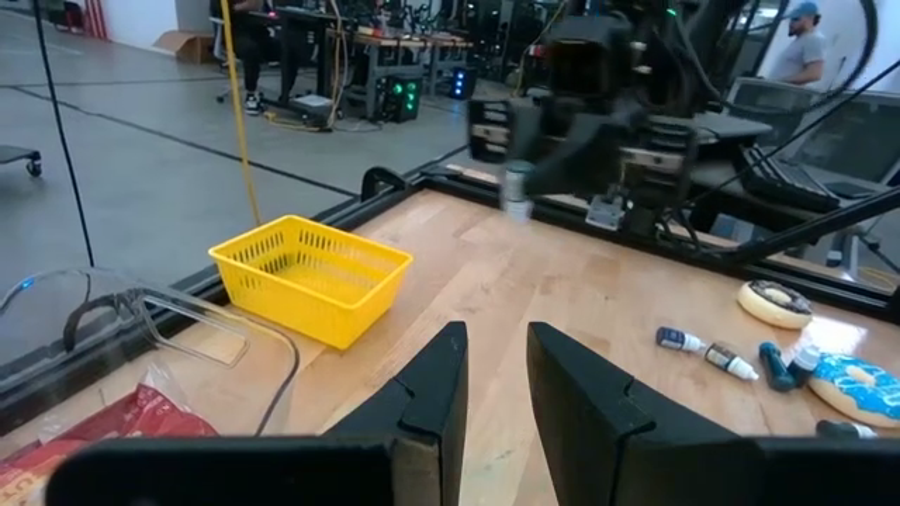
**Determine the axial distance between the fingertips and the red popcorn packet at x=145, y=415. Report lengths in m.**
about 0.119 m

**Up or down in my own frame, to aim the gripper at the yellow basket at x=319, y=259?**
down

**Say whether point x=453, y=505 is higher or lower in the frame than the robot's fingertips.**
lower

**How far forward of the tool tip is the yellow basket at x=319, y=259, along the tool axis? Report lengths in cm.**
about 35.8 cm

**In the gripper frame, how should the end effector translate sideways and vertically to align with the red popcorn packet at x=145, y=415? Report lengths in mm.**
190 mm to the left, 121 mm down

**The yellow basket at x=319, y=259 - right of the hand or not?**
no

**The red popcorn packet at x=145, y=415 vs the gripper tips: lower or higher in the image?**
lower

